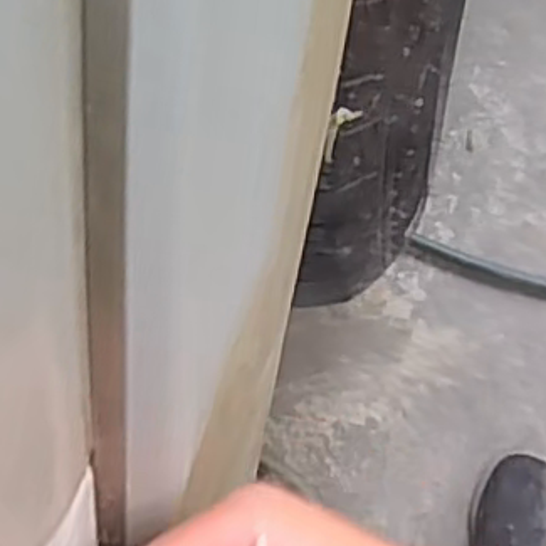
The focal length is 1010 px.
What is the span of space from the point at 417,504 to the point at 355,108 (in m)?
0.674

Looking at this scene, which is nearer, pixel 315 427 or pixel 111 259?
pixel 111 259

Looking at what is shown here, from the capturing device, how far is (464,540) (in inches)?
39.92

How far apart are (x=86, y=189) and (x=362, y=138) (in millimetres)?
312

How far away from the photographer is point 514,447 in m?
1.014

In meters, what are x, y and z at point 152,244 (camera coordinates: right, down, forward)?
(-0.017, -0.004, 0.146)

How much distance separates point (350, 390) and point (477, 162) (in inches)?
10.40

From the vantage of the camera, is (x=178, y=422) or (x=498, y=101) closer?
(x=178, y=422)

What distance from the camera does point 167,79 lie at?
0.130m

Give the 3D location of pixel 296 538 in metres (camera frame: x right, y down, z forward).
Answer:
(0.004, 0.047, 0.182)

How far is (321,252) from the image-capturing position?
49.4 centimetres

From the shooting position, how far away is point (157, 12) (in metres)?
0.124

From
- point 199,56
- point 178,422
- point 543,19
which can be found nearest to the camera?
point 199,56

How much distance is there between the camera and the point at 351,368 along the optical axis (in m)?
1.025

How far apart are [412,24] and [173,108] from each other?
0.974 ft

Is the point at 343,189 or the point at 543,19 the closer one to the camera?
the point at 343,189

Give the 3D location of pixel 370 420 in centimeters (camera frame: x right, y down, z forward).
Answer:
(9.9, 15.0, 102.4)

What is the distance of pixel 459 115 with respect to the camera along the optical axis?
3.240 feet

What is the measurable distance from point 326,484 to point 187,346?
0.881m

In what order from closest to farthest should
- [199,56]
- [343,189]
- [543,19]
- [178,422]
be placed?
1. [199,56]
2. [178,422]
3. [343,189]
4. [543,19]

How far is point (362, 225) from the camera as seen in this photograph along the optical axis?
19.45 inches

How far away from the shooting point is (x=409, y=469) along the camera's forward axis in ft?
3.348
